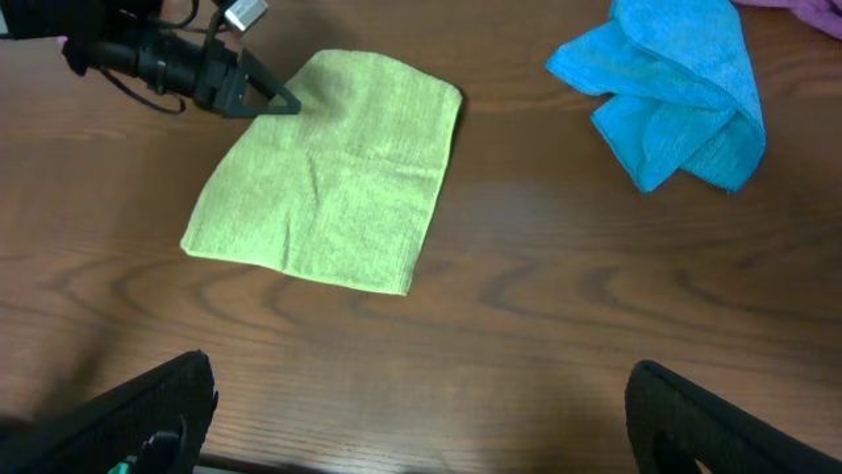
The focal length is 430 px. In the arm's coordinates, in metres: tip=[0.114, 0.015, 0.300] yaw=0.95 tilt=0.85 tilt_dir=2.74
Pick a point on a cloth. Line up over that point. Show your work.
Cloth: pixel (313, 210)
Spot straight below the gripper: (502, 409)
Error right in the picture ≈ -0.195 m
Error up in the picture ≈ 0.209 m
Picture right, in the arm's axes = (cos(yaw), sin(yaw)) = (cos(0.95), sin(0.95)) = (0.582, 0.813)
Picture up, in the arm's axes = (-sin(yaw), cos(yaw)) = (-0.813, 0.582)
Move = error right * picture right + error up * picture up = -0.195 * (0.582, 0.813) + 0.209 * (-0.813, 0.582) = (-0.283, -0.037) m
New position = tip + move = (0.114, 0.015) + (-0.283, -0.037) = (-0.169, -0.022) m
Length of the move = sqrt((-0.283)^2 + (-0.037)^2) = 0.285 m
Lined up already (within 0.02 m)? 0.285 >= 0.02, so no
